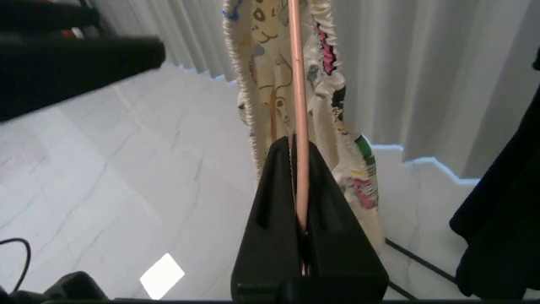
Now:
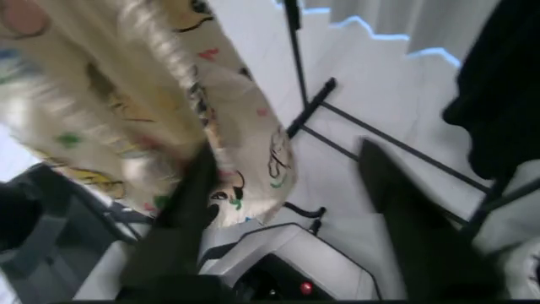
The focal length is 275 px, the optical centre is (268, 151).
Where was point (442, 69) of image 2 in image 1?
[436, 176]
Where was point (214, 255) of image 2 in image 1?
out of view
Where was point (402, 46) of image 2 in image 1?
[398, 154]
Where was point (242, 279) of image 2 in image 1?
out of view
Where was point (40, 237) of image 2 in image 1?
out of view
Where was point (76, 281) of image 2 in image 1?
out of view
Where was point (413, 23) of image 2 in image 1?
[405, 137]
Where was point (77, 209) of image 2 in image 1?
out of view
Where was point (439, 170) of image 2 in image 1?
[446, 279]
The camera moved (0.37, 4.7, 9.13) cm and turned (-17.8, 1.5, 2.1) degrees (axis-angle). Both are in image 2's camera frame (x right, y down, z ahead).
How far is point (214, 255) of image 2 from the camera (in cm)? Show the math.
In image 1: out of view, so can't triangulate
Depth by eye ≈ 82.6 cm
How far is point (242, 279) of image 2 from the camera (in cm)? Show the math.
In image 1: out of view, so can't triangulate
Depth by eye ≈ 76.6 cm
